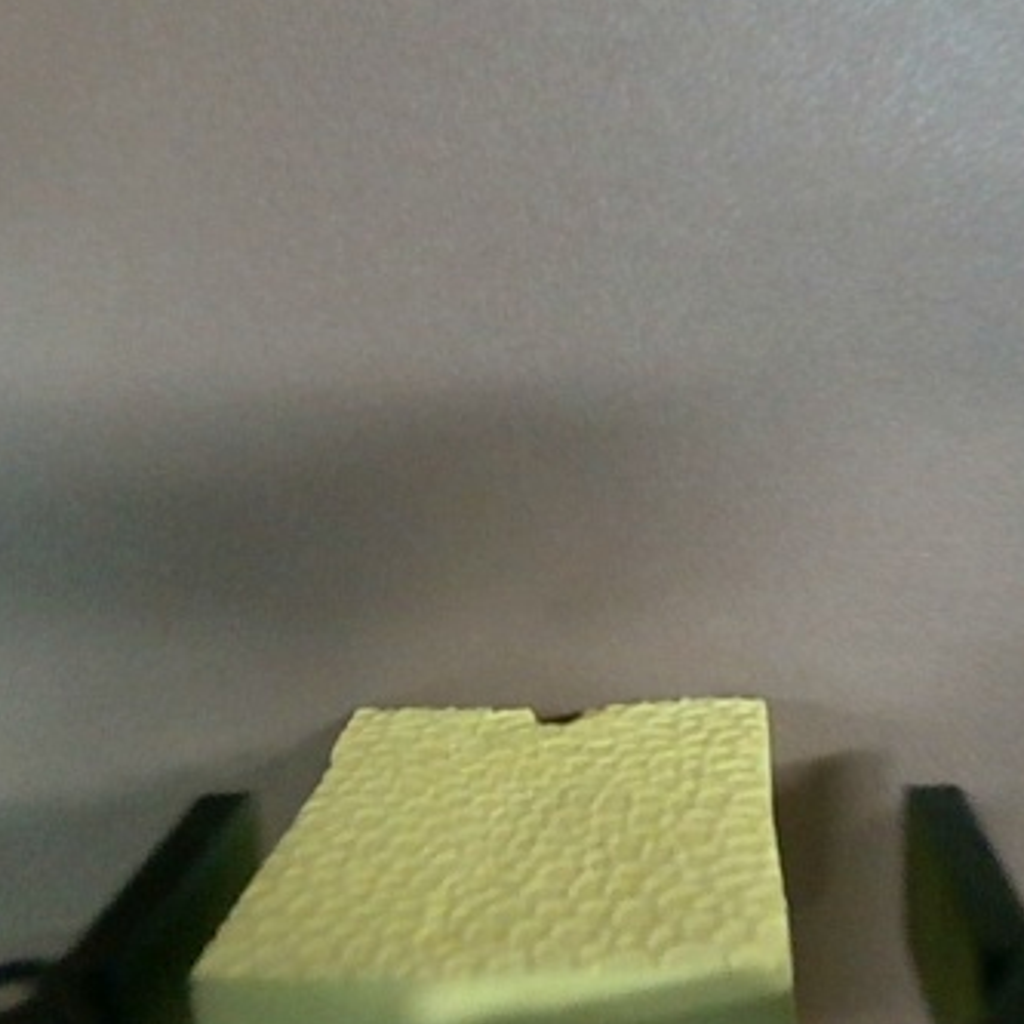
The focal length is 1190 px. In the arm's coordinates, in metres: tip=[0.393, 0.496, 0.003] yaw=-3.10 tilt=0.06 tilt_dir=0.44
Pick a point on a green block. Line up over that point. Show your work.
Green block: pixel (512, 914)
Spot straight below the gripper: (587, 813)
Gap right in the picture: about -0.001 m
Gap up in the picture: about 0.014 m (measured parallel to the ground, though from here the point appears below the landing spot)
Picture right, in the arm's axes = (cos(yaw), sin(yaw)) = (cos(-3.10), sin(-3.10)) = (-0.999, -0.042)
Picture up, in the arm's axes = (-sin(yaw), cos(yaw)) = (0.042, -0.999)
Move = gap right * picture right + gap up * picture up = -0.001 * (-0.999, -0.042) + 0.014 * (0.042, -0.999) = (0.002, -0.014) m
Target = tip + move = (0.393, 0.496) + (0.002, -0.014) = (0.395, 0.482) m
Length of the move = sqrt(0.002^2 + (-0.014)^2) = 0.014 m
Lined up before moving (within 0.02 m)? 0.014 < 0.02, so yes
